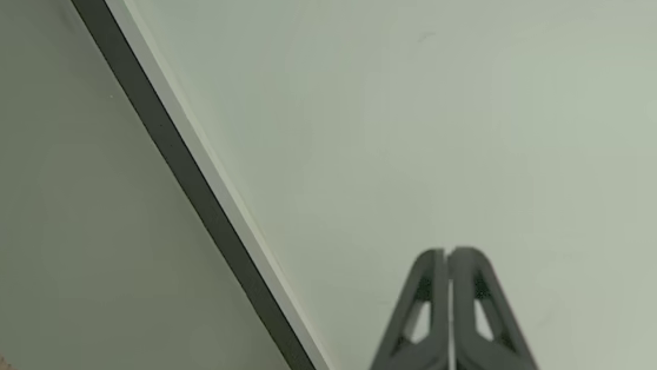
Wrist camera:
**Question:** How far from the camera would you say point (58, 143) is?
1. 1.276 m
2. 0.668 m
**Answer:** 2. 0.668 m

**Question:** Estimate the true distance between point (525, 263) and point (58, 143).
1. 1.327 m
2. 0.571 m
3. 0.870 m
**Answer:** 2. 0.571 m

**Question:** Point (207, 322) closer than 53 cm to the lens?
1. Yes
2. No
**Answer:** 2. No

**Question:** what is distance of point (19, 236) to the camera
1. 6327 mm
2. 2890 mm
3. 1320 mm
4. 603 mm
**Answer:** 4. 603 mm

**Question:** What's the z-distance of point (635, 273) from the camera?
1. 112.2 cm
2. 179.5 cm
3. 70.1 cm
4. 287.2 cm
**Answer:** 3. 70.1 cm

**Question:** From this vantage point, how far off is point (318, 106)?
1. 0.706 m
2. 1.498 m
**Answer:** 1. 0.706 m

